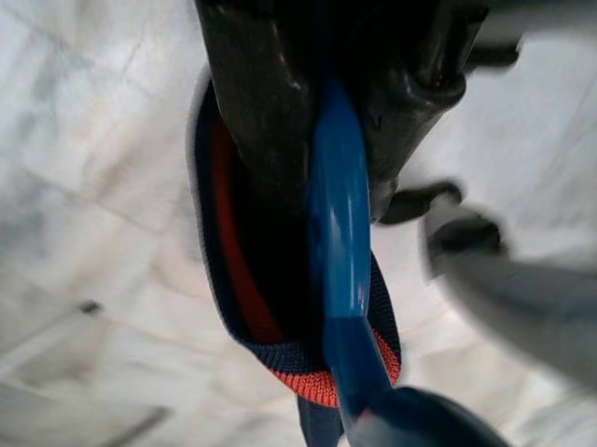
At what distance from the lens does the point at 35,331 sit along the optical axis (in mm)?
940

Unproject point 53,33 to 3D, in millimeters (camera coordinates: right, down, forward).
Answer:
(-478, -380, 719)

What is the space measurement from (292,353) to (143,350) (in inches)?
38.85

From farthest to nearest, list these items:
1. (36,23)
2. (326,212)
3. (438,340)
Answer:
(438,340) → (36,23) → (326,212)

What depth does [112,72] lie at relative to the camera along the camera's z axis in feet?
2.418

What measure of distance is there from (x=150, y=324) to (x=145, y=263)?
0.546 feet

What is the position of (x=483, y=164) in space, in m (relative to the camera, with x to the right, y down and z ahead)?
(0.380, -0.130, 0.759)

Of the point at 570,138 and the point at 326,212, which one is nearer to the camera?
the point at 326,212

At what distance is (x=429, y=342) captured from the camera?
903 millimetres

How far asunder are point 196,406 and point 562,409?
966mm

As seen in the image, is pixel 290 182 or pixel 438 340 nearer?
pixel 290 182

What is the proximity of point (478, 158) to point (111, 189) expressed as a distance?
2.563 ft

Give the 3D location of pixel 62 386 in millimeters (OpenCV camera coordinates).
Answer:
(-632, 427, 980)

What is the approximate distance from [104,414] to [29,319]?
32.5 cm

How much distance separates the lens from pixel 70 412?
3.288ft

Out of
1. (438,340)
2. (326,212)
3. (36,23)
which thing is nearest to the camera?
(326,212)

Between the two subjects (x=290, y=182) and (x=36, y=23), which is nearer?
(x=290, y=182)

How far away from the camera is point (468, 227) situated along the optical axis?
42.6cm

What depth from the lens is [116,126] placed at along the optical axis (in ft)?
2.519

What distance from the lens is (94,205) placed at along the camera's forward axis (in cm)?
82.8

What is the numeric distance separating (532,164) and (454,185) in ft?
0.542

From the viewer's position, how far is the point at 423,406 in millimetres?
85

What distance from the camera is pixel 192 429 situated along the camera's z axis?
3.300ft
